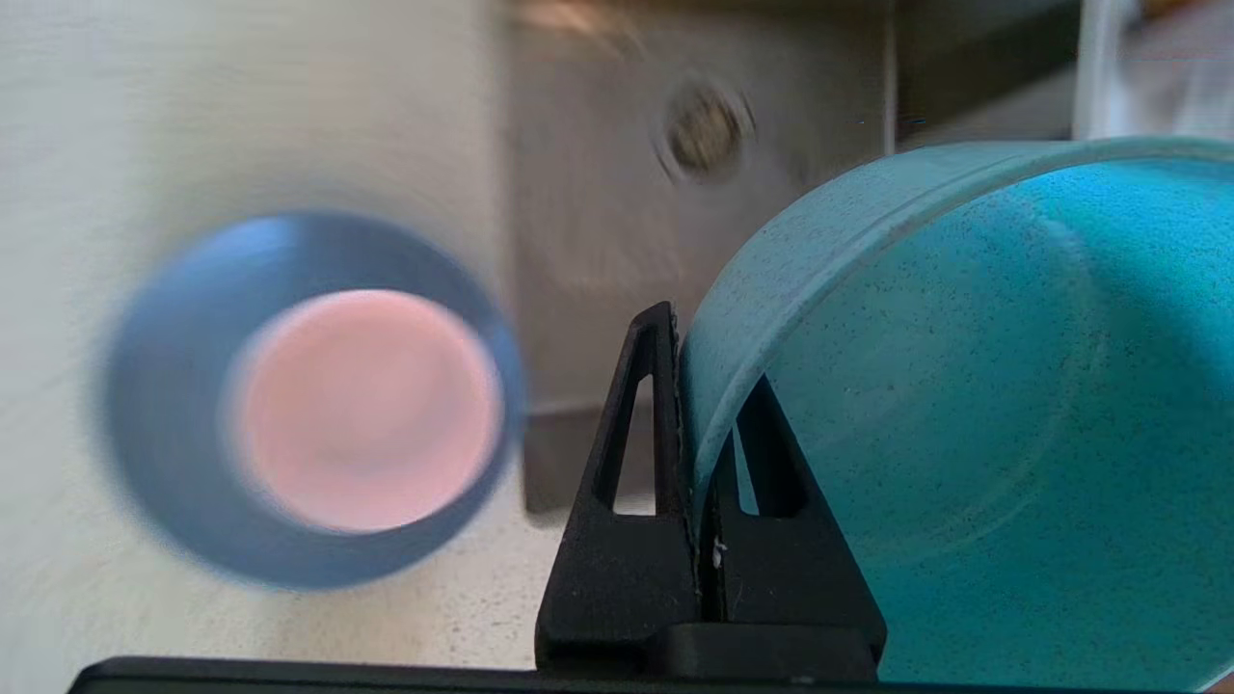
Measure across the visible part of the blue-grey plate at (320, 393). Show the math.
Actual span ≈ 20.0 cm
Opposite edges: (144, 512), (481, 287)
Span in pixels = √((481 - 144)² + (512 - 287)²) = 405 px
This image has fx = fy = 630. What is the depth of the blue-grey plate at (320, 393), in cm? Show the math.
Distance = focal length · actual span / span in pixels = 630 · 20.0 / 405 = 31.1 cm
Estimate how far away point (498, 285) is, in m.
0.37
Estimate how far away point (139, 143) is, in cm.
30.2
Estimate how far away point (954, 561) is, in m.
0.17
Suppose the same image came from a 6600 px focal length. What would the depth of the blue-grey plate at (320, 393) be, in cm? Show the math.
Distance = focal length · actual span / span in pixels = 6600 · 20.0 / 405 = 325.9 cm
